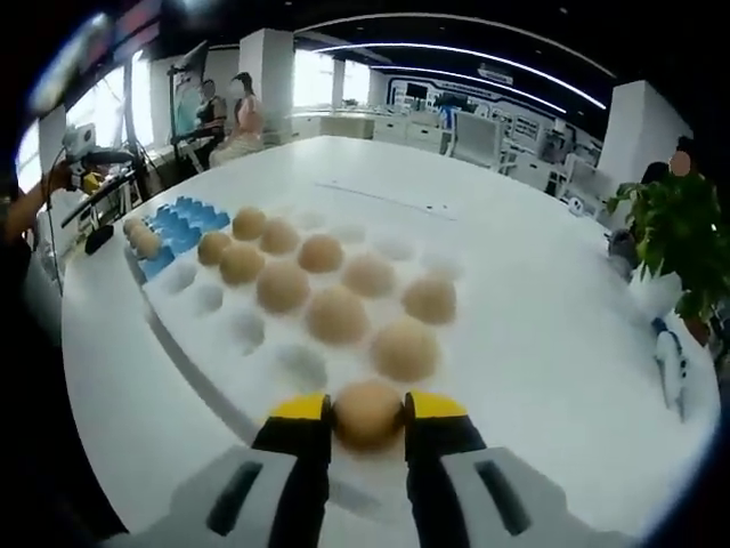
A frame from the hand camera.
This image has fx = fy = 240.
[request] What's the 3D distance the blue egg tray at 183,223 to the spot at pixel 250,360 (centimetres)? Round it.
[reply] The distance is about 26 cm.
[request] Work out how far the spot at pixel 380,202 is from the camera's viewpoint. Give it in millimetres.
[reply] Depth: 397 mm.
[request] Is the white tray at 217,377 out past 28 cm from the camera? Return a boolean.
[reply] false
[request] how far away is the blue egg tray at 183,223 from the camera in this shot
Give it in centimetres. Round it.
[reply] It's roughly 26 cm from the lens.
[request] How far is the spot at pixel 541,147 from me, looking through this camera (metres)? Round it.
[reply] The depth is 2.08 m.
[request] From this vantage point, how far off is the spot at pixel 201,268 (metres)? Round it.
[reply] The spot at pixel 201,268 sits about 0.20 m away.
